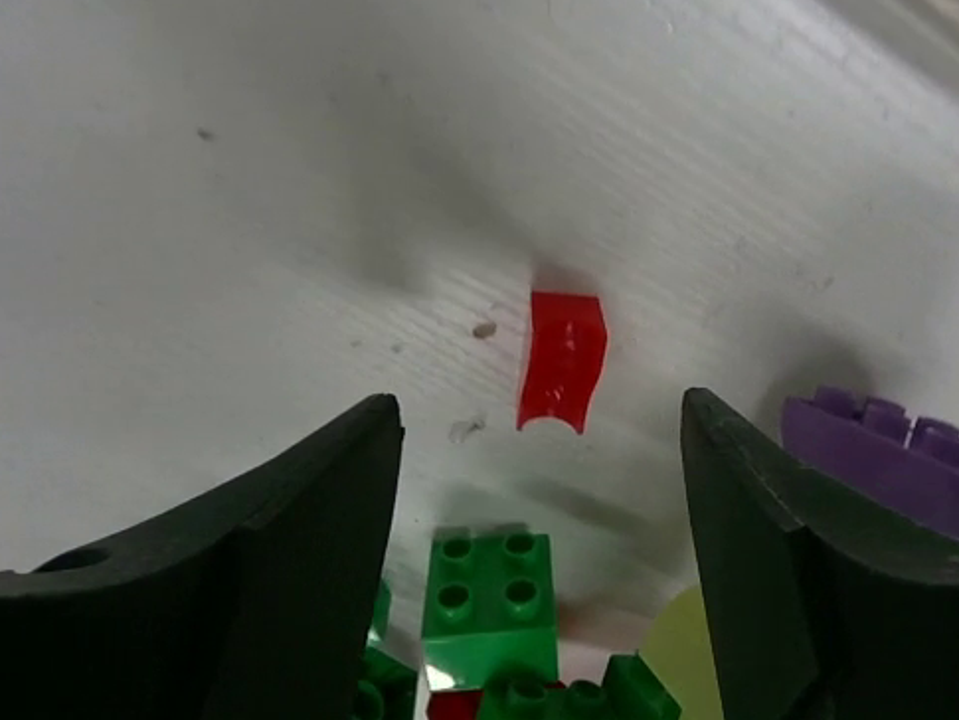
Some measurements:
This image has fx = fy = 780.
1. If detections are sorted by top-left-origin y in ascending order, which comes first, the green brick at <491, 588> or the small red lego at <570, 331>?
the small red lego
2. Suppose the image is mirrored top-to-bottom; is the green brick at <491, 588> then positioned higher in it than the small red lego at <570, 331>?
yes
